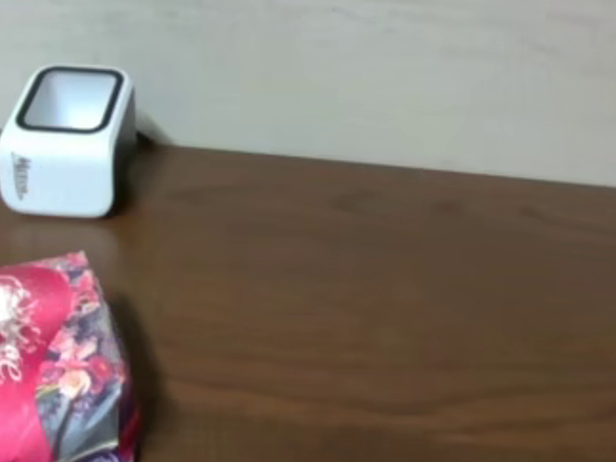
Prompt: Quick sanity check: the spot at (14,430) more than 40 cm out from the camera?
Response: nope

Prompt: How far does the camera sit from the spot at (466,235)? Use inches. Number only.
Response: 20.0

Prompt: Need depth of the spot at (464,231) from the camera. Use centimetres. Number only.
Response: 51.3

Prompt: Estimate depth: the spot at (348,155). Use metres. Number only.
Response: 0.620

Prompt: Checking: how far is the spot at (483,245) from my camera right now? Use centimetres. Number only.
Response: 49.7

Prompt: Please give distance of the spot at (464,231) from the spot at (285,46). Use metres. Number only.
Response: 0.234

